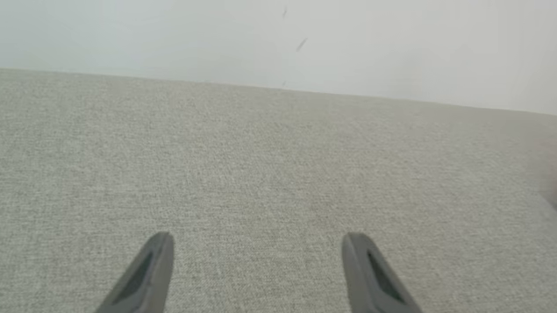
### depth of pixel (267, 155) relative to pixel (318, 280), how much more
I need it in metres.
0.084

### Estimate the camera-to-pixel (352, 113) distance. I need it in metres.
0.387

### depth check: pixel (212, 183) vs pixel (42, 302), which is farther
pixel (212, 183)

